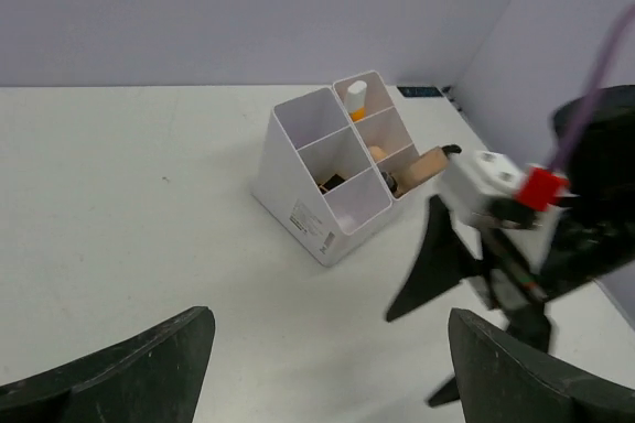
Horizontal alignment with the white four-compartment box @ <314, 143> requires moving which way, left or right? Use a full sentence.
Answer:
To bring the tool in line with the white four-compartment box @ <314, 143>, nudge it left.
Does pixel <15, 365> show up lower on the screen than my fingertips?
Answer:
Yes.
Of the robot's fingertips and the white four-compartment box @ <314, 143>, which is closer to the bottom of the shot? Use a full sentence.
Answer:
The robot's fingertips are closer to the bottom edge than the white four-compartment box @ <314, 143>.
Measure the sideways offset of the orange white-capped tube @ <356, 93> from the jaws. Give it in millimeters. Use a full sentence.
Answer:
In the left-right direction, the orange white-capped tube @ <356, 93> is displaced from the claw by 16 mm right.
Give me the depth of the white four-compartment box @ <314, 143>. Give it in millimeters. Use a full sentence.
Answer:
The distance between the lens and the white four-compartment box @ <314, 143> is 479 mm.
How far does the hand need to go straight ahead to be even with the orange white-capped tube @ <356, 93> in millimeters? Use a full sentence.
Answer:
Depth-wise, along the approach, the orange white-capped tube @ <356, 93> lies in front of the fingers by 394 mm.
